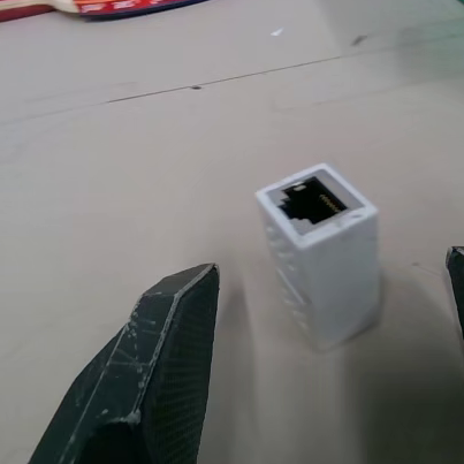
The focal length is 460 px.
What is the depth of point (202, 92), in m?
0.209
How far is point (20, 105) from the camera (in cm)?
22.8
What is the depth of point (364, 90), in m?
0.186
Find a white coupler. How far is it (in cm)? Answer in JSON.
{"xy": [322, 253], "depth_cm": 8.7}
